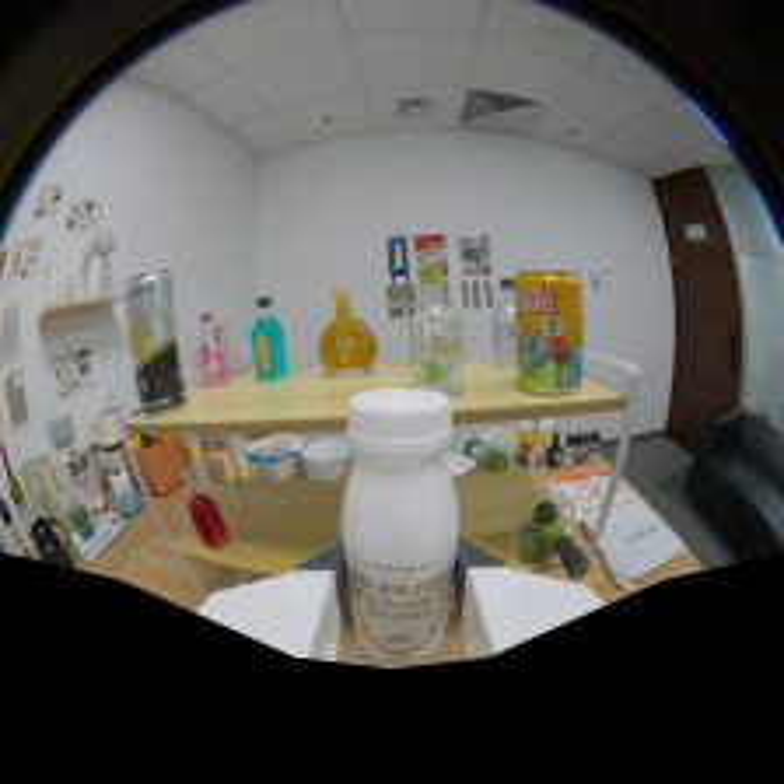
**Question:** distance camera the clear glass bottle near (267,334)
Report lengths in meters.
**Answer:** 0.321

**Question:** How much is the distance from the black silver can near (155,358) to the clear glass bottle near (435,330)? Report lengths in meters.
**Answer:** 0.253

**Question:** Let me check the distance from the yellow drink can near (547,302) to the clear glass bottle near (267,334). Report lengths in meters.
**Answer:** 0.283

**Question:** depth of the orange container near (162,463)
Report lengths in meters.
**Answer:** 0.632

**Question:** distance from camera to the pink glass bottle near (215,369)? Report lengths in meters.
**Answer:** 0.338

